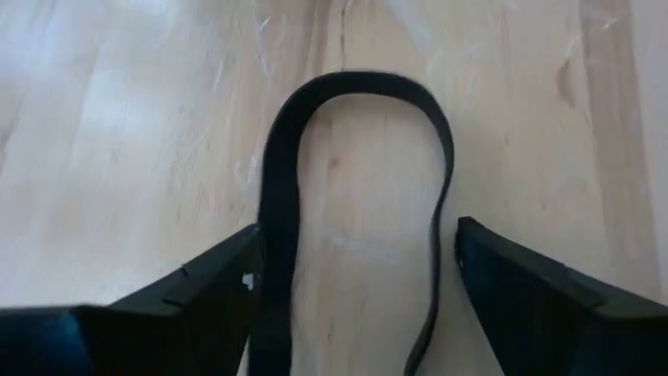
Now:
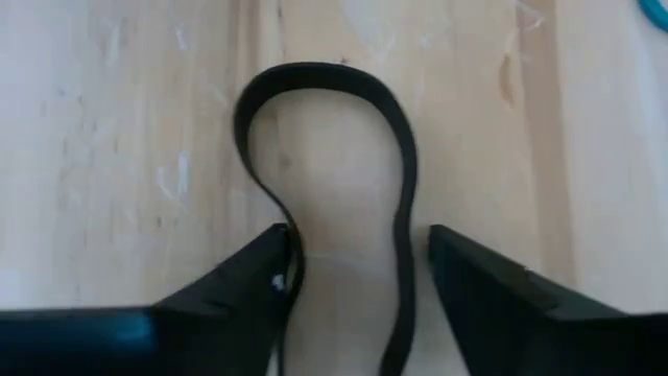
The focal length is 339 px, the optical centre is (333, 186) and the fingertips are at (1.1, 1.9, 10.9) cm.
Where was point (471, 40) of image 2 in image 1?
[529, 50]
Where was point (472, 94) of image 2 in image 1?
[528, 99]
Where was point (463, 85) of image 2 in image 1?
[519, 91]
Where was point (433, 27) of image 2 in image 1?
[482, 37]
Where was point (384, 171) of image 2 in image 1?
[427, 171]
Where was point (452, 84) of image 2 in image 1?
[506, 91]
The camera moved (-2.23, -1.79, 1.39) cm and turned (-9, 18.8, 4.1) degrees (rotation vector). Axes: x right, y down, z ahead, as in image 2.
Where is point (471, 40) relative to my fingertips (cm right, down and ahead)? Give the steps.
Match in image 1: (529, 50)
Lens distortion: small
With the camera's turn undone = (529, 50) rotated by (9, -18.8, -4.1) degrees = (398, -5)
Shift in x = 398 - 471 = -73 px
Pixels from centre = 398 - 333 = 65 px
Depth = (focal length × move right - pixels from centre × move ahead) / shift = (339 × (-2.23) - 65 × 1.39) / (-73) = (-755.97 - 90.35) / (-73) = -846.32 / (-73) = 11.6 cm
Right of the camera = (x - centre x) × depth / focal length = (471 - 333) × 11.6 / 339 = 4.7 cm
Down from the camera = (y - centre y) × depth / focal length = (40 - 186) × 11.6 / 339 = -5.0 cm
Offset = (right, down, depth) - fingertips = (4.7, -5.0, 11.6) - (1.1, 1.9, 10.9) = (3.6, -6.9, 0.7) cm
Between the fingers? no
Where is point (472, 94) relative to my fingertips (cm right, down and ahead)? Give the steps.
Match in image 1: (528, 99)
Lens distortion: small
With the camera's turn undone = (528, 99) rotated by (9, -18.8, -4.1) degrees = (398, 44)
Shift in x = 398 - 472 = -74 px
Pixels from centre = 398 - 333 = 65 px
Depth = (focal length × move right - pixels from centre × move ahead) / shift = (339 × (-2.23) - 65 × 1.39) / (-74) = (-755.97 - 90.35) / (-74) = -846.32 / (-74) = 11.4 cm
Right of the camera = (x - centre x) × depth / focal length = (472 - 333) × 11.4 / 339 = 4.7 cm
Down from the camera = (y - centre y) × depth / focal length = (94 - 186) × 11.4 / 339 = -3.1 cm
Offset = (right, down, depth) - fingertips = (4.7, -3.1, 11.4) - (1.1, 1.9, 10.9) = (3.6, -5.0, 0.5) cm
Between the fingers? no
